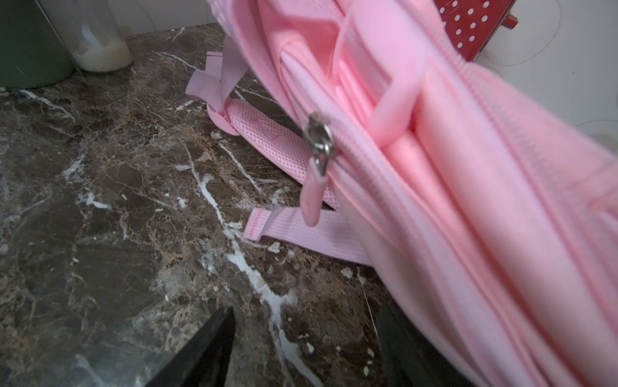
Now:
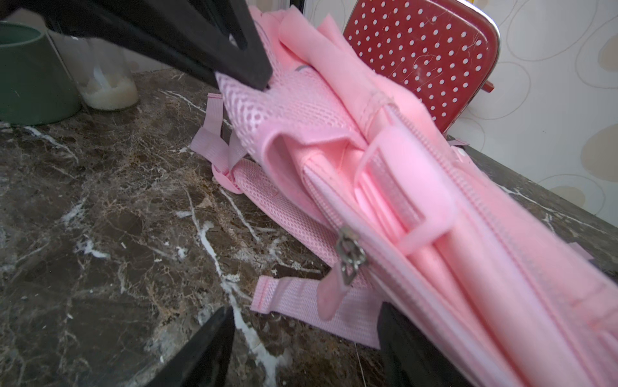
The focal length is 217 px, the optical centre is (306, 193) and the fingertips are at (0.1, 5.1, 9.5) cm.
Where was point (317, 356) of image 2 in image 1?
[323, 296]
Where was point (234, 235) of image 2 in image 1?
[235, 186]
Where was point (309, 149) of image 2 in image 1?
[289, 32]
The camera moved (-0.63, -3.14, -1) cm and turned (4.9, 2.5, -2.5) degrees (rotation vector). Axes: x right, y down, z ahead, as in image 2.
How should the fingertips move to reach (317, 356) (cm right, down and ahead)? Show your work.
In image 1: (323, 296)
Lens distortion: small, but non-square pixels can throw off triangulation
Depth by eye ≈ 16.9 cm
Right of the camera ≈ 0.8 cm
Down from the camera ≈ 11.9 cm
From the fingertips = (right, down, depth) - fingertips = (0.8, 11.9, 16.9) - (0.1, 5.1, 9.5) = (0.7, 6.8, 7.4) cm
Would closing now pinch that exact spot? no
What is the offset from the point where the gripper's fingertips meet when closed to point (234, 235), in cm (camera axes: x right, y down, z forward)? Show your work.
In image 1: (235, 186)
Lens distortion: small, but non-square pixels can throw off triangulation
Depth by eye ≈ 22.1 cm
Right of the camera ≈ -7.4 cm
Down from the camera ≈ 4.0 cm
From the fingertips = (right, down, depth) - fingertips = (-7.4, 4.0, 22.1) - (0.1, 5.1, 9.5) = (-7.5, -1.1, 12.6) cm
Would closing now pinch that exact spot? no
